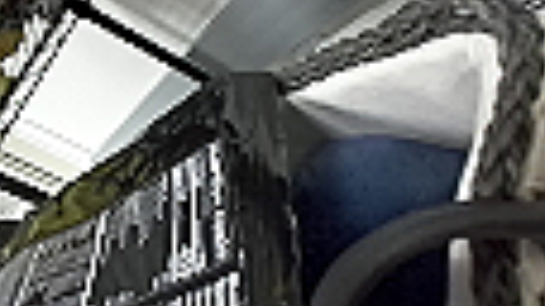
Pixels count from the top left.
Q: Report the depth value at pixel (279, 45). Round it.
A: 27 inches
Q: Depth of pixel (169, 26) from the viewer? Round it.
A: 29 inches
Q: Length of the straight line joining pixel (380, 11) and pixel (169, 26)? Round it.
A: 15 inches
